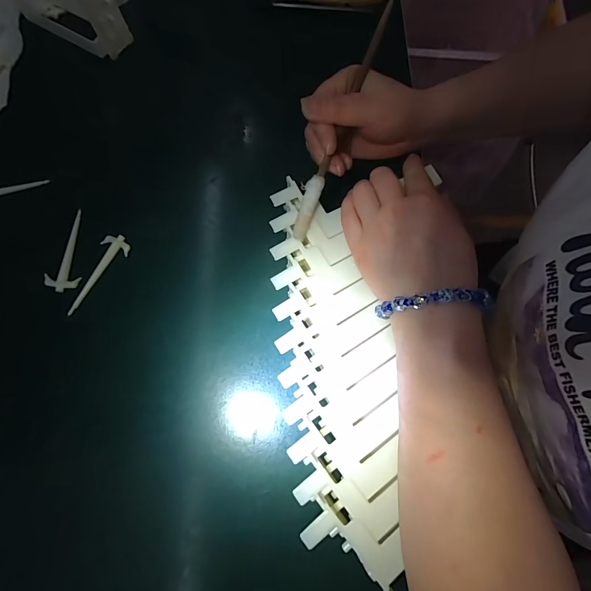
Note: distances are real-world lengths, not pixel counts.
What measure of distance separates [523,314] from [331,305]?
0.133 m

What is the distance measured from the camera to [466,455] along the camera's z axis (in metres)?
0.182

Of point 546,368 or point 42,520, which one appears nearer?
point 546,368

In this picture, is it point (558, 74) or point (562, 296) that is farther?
point (558, 74)

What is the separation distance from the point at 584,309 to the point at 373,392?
0.137 meters

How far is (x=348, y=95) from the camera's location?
271mm

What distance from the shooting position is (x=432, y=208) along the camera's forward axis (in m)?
0.238

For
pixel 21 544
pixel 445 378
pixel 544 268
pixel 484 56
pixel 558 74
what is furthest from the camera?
pixel 484 56

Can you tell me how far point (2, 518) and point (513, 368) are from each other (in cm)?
49.7

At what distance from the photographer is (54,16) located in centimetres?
41.5

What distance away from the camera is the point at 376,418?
244 mm

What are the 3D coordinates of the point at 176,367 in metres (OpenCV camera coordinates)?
(-0.186, 0.113, 0.526)

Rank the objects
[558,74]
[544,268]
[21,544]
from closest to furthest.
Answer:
[544,268], [558,74], [21,544]

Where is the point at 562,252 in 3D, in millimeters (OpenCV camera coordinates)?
(166, -26, 208)

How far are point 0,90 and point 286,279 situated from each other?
42.0 centimetres

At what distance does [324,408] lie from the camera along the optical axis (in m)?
0.247

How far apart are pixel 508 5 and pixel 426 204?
2.985 feet

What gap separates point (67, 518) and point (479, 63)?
2.907ft

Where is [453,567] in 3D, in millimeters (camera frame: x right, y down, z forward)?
(80, 138, 171)

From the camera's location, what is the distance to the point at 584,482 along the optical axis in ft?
0.603

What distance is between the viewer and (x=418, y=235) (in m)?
0.233

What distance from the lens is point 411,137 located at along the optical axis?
0.299 meters

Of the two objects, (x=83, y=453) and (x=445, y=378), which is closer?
(x=445, y=378)
